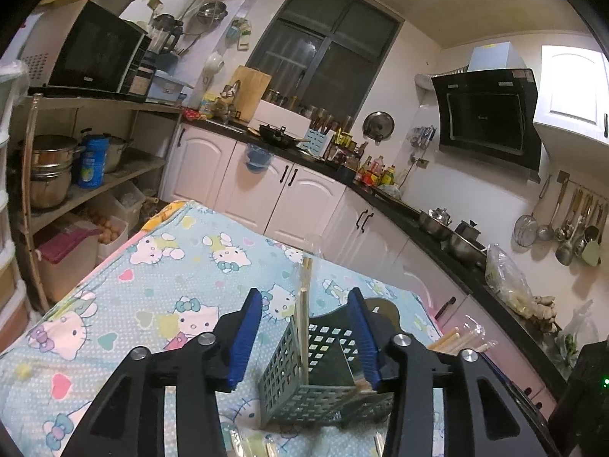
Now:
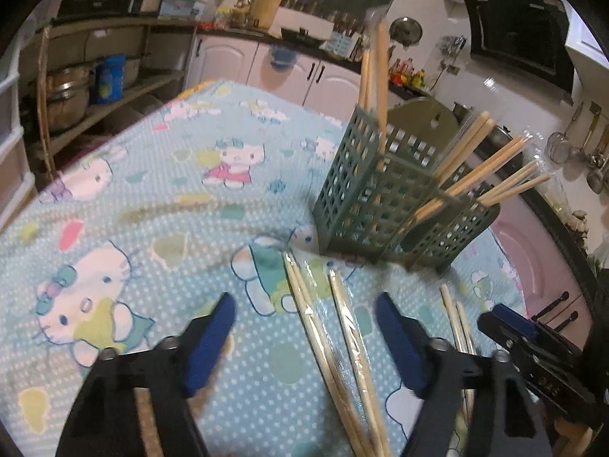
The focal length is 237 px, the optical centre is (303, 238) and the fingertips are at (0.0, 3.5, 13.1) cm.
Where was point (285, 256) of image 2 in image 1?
[231, 432]
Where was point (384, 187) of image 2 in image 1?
[308, 398]
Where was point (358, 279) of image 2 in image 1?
[291, 447]
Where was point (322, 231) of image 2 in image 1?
[263, 410]
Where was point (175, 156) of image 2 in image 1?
[139, 320]
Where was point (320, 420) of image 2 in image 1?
out of view
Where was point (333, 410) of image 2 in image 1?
out of view
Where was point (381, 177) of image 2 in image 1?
[304, 395]
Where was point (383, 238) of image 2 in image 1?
[315, 416]
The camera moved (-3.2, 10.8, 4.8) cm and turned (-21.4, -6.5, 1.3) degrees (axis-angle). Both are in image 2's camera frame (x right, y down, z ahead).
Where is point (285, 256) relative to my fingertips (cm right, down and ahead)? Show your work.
In image 1: (231, 432)
Lens distortion: too large to triangulate
Estimated depth ≈ 19.3 cm
Right of the camera = (x - centre x) × depth / focal length = (285 - 303) × 19.3 / 237 = -1.5 cm
Down from the camera = (y - centre y) × depth / focal length = (256 - 238) × 19.3 / 237 = 1.5 cm
Offset = (right, down, depth) - fingertips = (-1.5, 1.5, 19.3) - (0.0, 3.5, 13.1) = (-1.5, -2.0, 6.2) cm
Would closing now pinch that exact spot? no
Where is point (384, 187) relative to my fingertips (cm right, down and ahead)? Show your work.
In image 1: (308, 398)
Lens distortion: too large to triangulate
Estimated depth ≈ 16.9 cm
Right of the camera ≈ 6.1 cm
Down from the camera ≈ -3.9 cm
Offset = (right, down, depth) - fingertips = (6.1, -3.9, 16.9) - (0.0, 3.5, 13.1) = (6.1, -7.4, 3.8) cm
Would closing now pinch that exact spot? no
